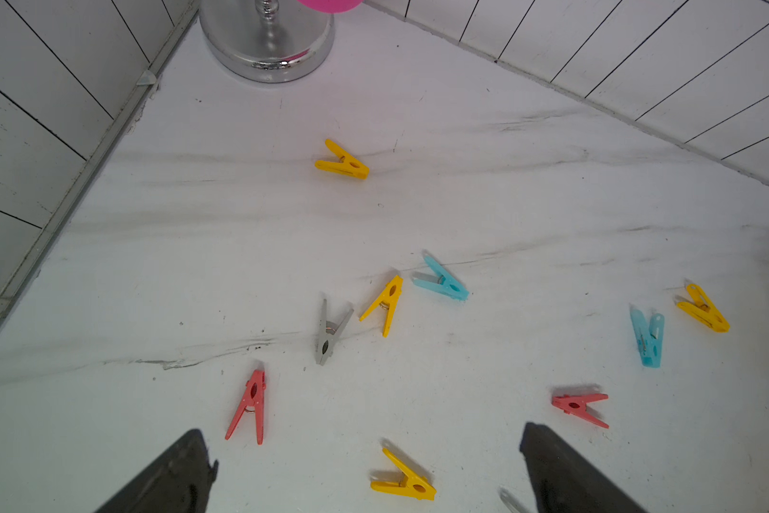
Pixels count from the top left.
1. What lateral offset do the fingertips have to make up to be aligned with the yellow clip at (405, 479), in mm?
Looks like 44mm right.
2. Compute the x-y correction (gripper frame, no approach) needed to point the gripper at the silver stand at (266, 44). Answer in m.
Go 0.097m left and 0.124m up.
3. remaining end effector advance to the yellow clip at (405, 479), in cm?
About 10.7cm along the axis.
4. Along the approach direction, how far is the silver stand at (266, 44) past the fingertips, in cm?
Approx. 35.0cm.
